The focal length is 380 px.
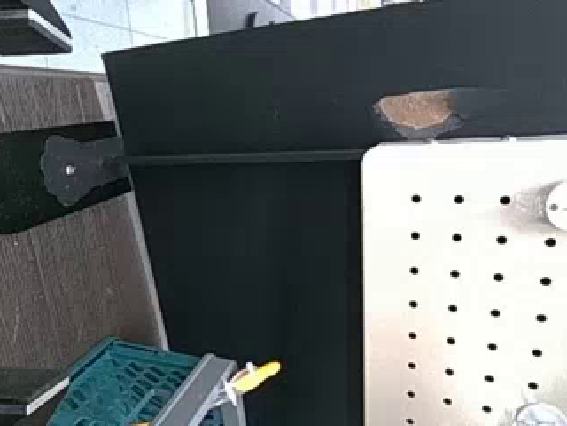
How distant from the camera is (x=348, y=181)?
0.34m

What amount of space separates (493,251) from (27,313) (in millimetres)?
378

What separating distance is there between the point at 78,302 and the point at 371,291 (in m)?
0.28

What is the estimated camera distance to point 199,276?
43.6cm

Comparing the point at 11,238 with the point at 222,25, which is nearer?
the point at 11,238

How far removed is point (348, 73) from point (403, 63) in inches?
1.64

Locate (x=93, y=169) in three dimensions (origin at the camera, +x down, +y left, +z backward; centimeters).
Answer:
(-4.4, 19.1, -37.4)

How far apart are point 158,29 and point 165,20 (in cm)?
8.1

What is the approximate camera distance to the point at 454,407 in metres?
0.32

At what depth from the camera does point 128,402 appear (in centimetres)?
33.6

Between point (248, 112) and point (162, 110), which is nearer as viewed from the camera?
point (248, 112)

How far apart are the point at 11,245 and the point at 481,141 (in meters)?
0.37

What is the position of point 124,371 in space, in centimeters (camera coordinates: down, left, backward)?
(15.6, 15.6, -36.8)

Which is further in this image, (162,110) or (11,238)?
(162,110)

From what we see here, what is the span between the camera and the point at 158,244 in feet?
1.46

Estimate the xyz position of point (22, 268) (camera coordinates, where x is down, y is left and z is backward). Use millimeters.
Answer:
(48, 222, -314)

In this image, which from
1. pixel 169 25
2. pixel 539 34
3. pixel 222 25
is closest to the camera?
pixel 539 34

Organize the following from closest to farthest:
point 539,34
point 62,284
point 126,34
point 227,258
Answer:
point 539,34 → point 62,284 → point 227,258 → point 126,34

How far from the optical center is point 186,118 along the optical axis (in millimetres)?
369

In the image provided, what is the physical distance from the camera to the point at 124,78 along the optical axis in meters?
0.38

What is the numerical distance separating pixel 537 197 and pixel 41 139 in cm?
39.0

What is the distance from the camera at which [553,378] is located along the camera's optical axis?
29.1 cm

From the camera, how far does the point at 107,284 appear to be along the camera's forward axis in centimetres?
40.4
